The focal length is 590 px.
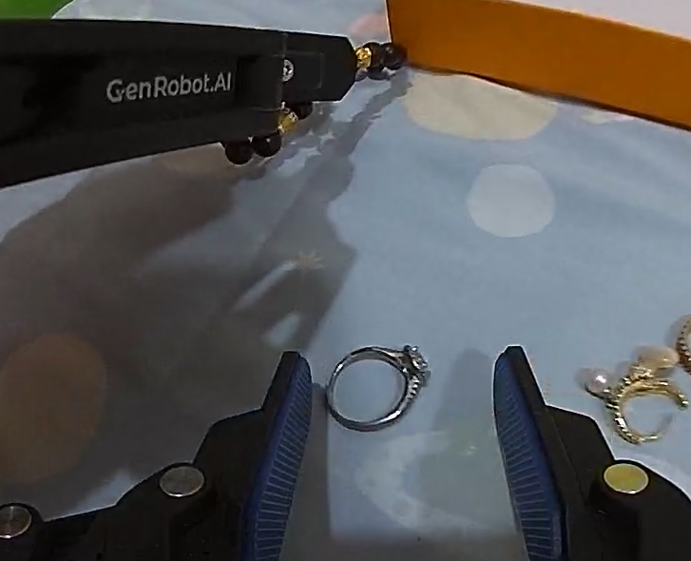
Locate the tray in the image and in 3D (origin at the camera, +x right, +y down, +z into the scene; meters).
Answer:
[636,87], at (0.090, -0.059, 0.161)

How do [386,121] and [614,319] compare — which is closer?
[614,319]

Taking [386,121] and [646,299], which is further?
[386,121]

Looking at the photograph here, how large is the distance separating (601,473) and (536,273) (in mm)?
76

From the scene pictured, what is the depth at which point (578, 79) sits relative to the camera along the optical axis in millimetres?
170

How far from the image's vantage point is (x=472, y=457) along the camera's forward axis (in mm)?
120

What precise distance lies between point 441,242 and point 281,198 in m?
0.052

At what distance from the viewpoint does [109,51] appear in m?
0.065

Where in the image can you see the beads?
[382, 56]

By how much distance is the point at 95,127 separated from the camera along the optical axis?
0.225 ft

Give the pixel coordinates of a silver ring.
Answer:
[377, 390]

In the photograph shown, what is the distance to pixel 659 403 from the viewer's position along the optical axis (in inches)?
4.59

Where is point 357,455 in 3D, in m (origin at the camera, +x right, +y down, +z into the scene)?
(0.002, 0.039, 0.126)

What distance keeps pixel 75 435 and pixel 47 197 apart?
101mm

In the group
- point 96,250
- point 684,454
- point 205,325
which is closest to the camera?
point 684,454

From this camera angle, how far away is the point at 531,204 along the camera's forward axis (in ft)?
0.515

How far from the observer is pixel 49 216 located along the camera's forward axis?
0.194 meters

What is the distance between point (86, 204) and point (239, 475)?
0.145 meters

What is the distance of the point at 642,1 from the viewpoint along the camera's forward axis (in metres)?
0.212

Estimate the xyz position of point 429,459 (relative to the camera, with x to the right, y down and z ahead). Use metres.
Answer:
(0.017, 0.039, 0.122)
